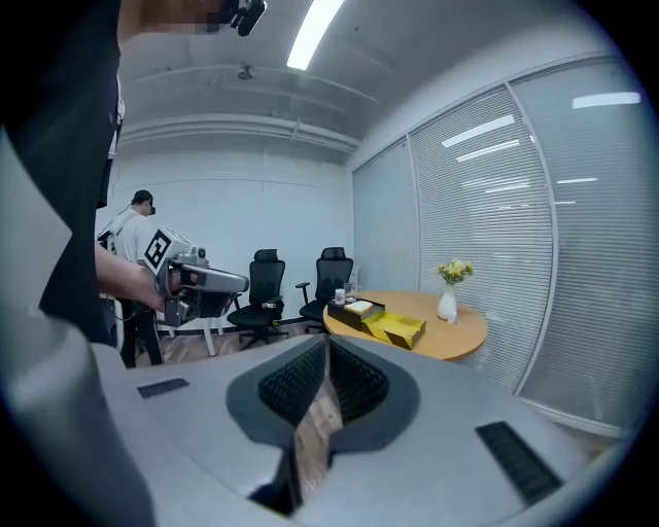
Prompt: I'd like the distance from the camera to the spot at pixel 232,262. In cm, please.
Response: 184.7

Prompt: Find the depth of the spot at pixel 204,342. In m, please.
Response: 1.542

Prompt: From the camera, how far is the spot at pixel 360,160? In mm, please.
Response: 2065

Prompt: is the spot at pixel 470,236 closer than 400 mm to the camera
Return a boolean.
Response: False

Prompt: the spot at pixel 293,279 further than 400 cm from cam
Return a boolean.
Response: False

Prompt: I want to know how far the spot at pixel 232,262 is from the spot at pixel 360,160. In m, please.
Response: 2.341

